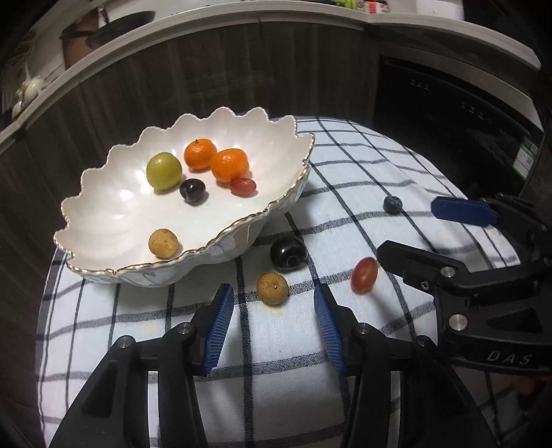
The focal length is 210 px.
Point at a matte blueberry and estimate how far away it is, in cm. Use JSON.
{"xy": [392, 204], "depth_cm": 19.0}
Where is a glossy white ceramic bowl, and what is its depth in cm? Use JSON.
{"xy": [114, 207], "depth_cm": 21.5}
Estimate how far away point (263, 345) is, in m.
0.129
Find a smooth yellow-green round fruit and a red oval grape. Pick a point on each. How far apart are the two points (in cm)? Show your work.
Smooth yellow-green round fruit: pixel (164, 171), depth ≈ 22.1 cm
Red oval grape: pixel (242, 186), depth ≈ 21.4 cm
Difference across the image ≈ 10.2 cm
Depth difference = 22.1 − 21.4 = 0.7 cm
Total distance = √(difference across the image² + depth difference²) = √(10.2² + 0.7²) = 10.2 cm
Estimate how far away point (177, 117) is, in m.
0.549
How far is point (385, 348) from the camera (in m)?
0.060
